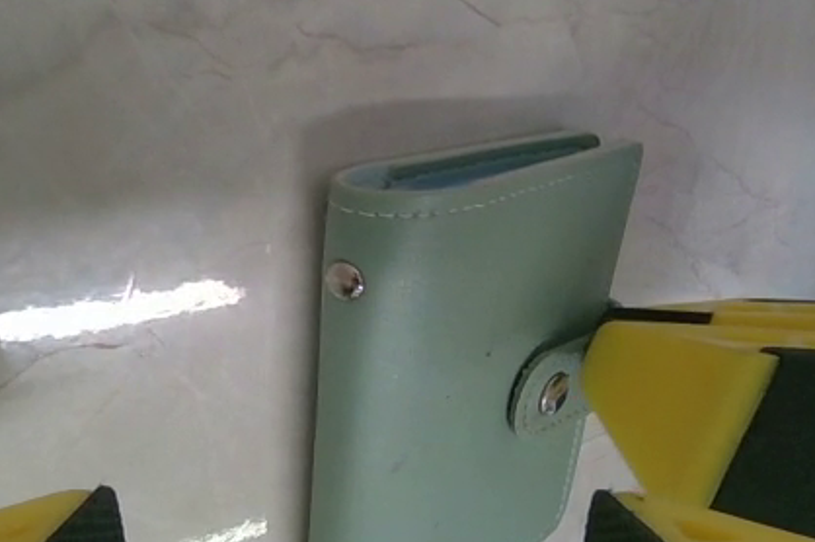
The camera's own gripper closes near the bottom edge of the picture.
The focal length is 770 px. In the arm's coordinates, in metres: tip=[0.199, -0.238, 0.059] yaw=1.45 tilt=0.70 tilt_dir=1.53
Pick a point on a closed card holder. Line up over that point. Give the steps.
Closed card holder: pixel (457, 396)
Going straight down, the gripper lands at: (177, 381)
Gap right in the picture ≈ 0.046 m
Gap up in the picture ≈ -0.014 m
Picture right, in the arm's axes = (cos(yaw), sin(yaw)) = (cos(1.45), sin(1.45)) = (0.121, 0.993)
Picture up, in the arm's axes = (-sin(yaw), cos(yaw)) = (-0.993, 0.121)
Move = gap right * picture right + gap up * picture up = 0.046 * (0.121, 0.993) + (-0.014) * (-0.993, 0.121) = (0.019, 0.044) m
Target = tip + move = (0.199, -0.238) + (0.019, 0.044) = (0.218, -0.194) m
Length of the move = sqrt(0.019^2 + 0.044^2) = 0.048 m
Lined up before the move (within 0.02 m)? 0.048 >= 0.02, so no
